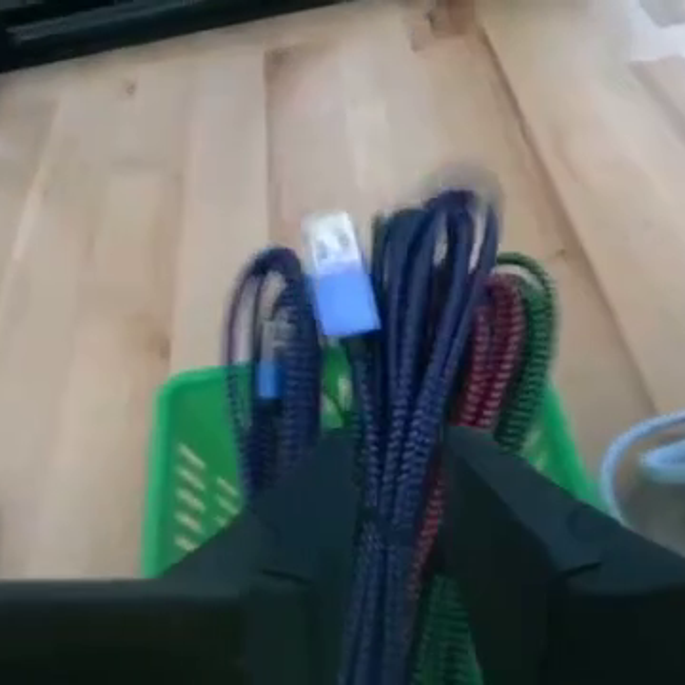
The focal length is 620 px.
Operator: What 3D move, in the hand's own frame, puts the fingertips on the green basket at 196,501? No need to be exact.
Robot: left: 0.05 m, down: 0.05 m, forward: 0.06 m
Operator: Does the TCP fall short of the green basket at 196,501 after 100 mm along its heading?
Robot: no
